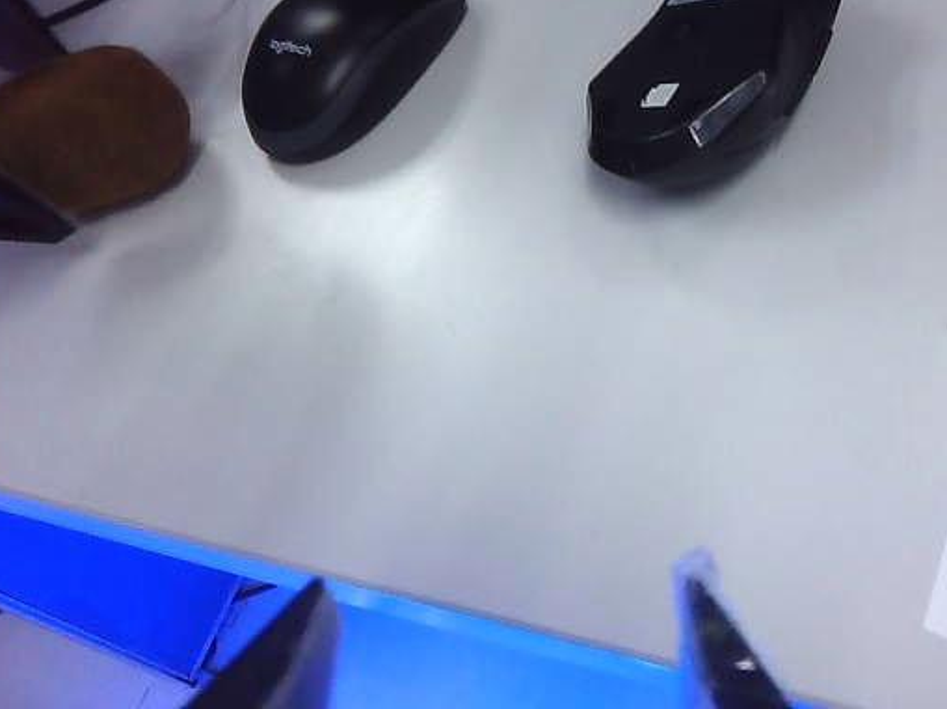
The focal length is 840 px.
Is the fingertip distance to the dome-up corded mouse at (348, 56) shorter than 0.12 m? no
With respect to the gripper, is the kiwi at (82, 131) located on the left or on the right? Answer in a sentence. With respect to the fingers, the kiwi at (82, 131) is located on the left.
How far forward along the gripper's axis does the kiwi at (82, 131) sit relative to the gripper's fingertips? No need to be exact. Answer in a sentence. The kiwi at (82, 131) lies ahead of the gripper tips, along the gripper axis, by 0.22 m.
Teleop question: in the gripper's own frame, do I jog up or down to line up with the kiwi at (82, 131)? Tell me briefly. Shift down.
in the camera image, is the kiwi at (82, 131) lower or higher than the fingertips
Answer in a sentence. In the camera image, the kiwi at (82, 131) appears higher than the fingertips.
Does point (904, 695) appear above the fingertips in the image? No.
